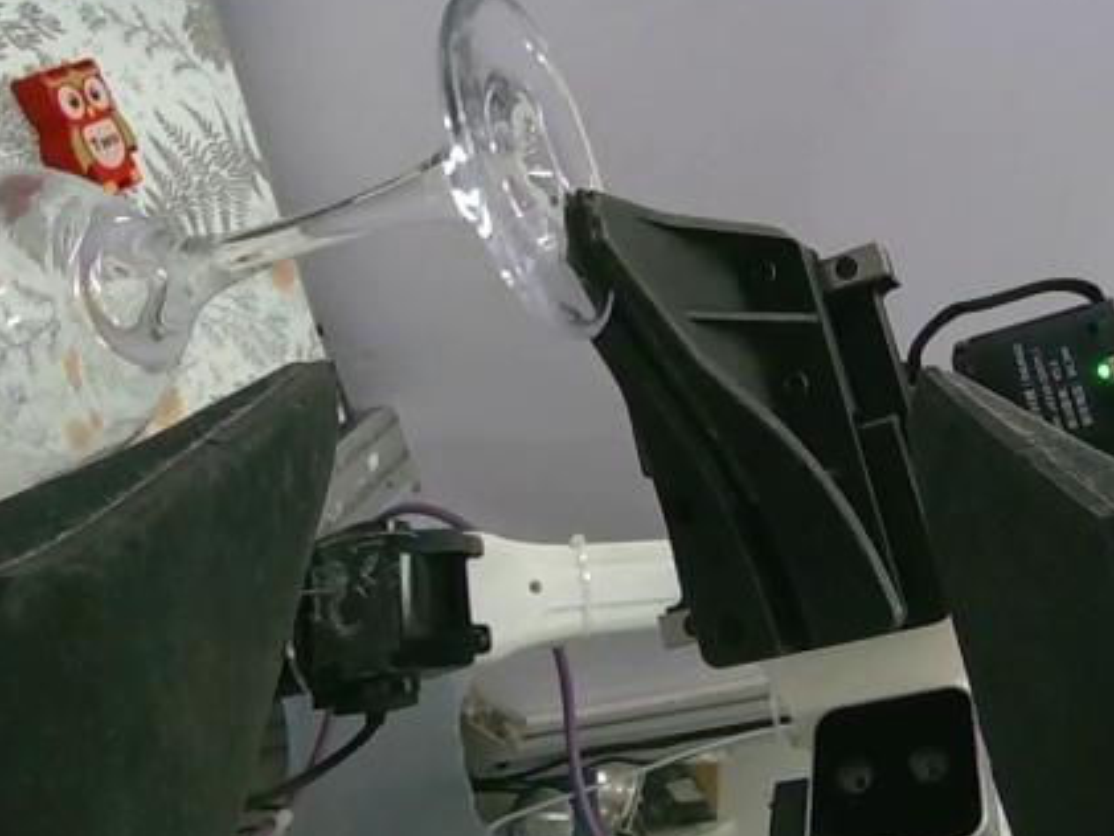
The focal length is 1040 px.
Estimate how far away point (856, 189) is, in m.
0.723
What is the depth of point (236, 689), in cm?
11.3
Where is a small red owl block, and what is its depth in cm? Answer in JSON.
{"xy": [67, 101], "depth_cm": 52.1}
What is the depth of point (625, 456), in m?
0.803
